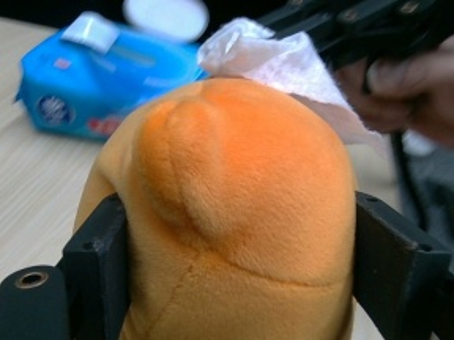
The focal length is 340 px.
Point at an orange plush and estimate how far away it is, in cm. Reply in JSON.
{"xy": [223, 161], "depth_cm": 7.1}
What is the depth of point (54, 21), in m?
0.552
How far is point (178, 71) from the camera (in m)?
0.316
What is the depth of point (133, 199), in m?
0.081
